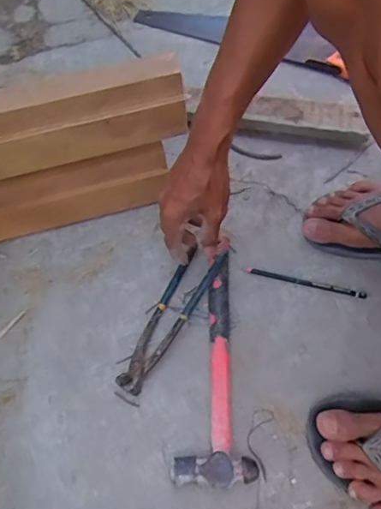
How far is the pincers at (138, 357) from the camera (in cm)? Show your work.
Opposite edges: (225, 250), (130, 393)
Actual span across the view: about 22.3 cm
Span in the image = sqrt((225 - 130)^2 + (393 - 250)^2) = 172 px
Focal length: about 490 px
Depth = focal length * actual span / span in the image = 490 * 22.3 / 172 = 63.5 cm
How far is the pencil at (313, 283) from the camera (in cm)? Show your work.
Opposite edges: (246, 269), (366, 296)
Actual span across the view: about 16.8 cm
Span in the image = sqrt((366 - 246)^2 + (296 - 269)^2) = 123 px
Depth = focal length * actual span / span in the image = 490 * 16.8 / 123 = 66.9 cm
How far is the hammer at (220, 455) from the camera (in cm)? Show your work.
Opposite edges: (224, 261), (257, 479)
Actual span across the view: about 27.5 cm
Span in the image = sqrt((257 - 224)^2 + (479 - 261)^2) = 220 px
Depth = focal length * actual span / span in the image = 490 * 27.5 / 220 = 61.2 cm
